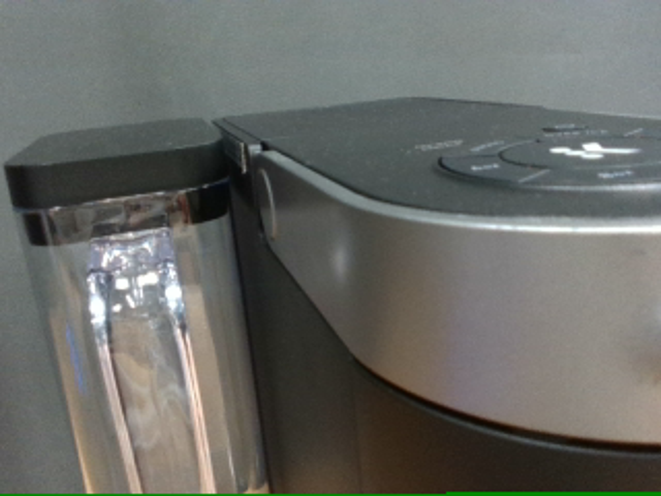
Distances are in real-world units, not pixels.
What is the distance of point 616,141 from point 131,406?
16.8cm

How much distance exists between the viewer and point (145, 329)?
20.8 centimetres

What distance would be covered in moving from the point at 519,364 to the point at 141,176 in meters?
0.16

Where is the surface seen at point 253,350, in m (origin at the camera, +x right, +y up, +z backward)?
(-0.036, -0.043, -0.262)

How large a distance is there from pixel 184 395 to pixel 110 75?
0.996ft

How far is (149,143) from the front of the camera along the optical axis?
240 millimetres

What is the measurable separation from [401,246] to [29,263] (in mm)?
171

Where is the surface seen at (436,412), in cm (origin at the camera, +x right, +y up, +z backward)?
(1.7, -2.9, -11.1)

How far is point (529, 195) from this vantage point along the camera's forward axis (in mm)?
108

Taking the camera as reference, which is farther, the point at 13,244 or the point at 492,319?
the point at 13,244

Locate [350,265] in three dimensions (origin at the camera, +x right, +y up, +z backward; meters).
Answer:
(0.002, -0.004, -0.123)

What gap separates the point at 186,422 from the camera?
22.0 centimetres

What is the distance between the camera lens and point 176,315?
213mm

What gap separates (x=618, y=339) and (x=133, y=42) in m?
0.43

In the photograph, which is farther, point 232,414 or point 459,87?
point 459,87

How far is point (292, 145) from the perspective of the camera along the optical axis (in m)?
0.20

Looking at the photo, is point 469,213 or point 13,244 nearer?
point 469,213

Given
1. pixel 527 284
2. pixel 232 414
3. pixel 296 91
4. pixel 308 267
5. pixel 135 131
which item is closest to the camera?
pixel 527 284

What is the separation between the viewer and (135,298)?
8.13 inches

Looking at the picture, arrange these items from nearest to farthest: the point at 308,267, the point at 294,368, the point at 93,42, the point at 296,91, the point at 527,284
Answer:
1. the point at 527,284
2. the point at 308,267
3. the point at 294,368
4. the point at 93,42
5. the point at 296,91

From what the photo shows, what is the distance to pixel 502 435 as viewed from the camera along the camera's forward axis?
0.338 ft

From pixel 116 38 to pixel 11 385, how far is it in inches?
10.09

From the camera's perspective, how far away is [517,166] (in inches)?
5.15
